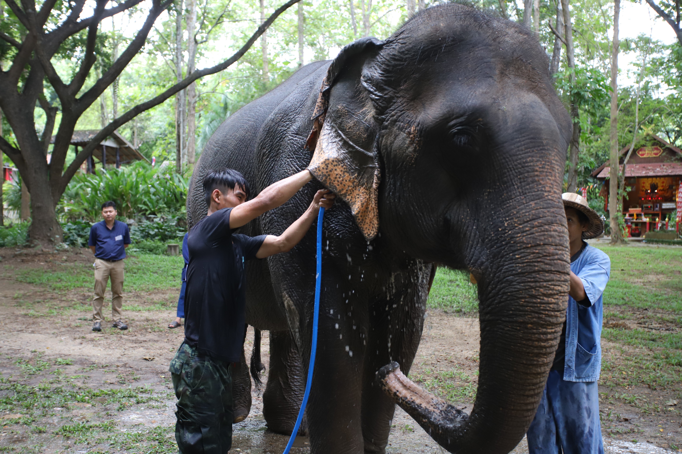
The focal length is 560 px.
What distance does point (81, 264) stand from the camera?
39.3 ft

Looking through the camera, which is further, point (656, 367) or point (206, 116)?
point (206, 116)

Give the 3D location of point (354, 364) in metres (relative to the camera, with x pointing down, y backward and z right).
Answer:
(0.65, -2.63, 0.06)

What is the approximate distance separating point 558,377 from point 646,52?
27.1 metres

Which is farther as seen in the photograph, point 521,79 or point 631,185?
point 631,185

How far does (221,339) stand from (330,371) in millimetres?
522

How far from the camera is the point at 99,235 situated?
7.55 meters

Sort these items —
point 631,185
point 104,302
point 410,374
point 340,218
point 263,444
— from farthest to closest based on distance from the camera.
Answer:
point 631,185, point 104,302, point 410,374, point 263,444, point 340,218

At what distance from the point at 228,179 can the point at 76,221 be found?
13.1m

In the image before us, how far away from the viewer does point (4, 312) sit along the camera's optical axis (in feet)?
26.6

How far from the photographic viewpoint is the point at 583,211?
269 centimetres

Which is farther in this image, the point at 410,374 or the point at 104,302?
the point at 104,302

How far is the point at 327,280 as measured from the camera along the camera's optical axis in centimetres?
254

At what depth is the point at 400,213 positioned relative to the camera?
2.17m

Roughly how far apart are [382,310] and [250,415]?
7.46 ft

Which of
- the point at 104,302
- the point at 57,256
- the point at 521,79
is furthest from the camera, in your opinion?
the point at 57,256

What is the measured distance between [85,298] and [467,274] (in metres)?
8.60

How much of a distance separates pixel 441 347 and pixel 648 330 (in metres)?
2.93

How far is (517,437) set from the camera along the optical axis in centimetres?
186

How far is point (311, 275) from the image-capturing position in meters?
2.64

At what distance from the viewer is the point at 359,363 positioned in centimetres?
267

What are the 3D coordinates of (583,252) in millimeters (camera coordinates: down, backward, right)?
(131, -2871, 1243)

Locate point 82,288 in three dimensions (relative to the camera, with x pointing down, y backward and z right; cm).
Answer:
(111, -1006, -465)
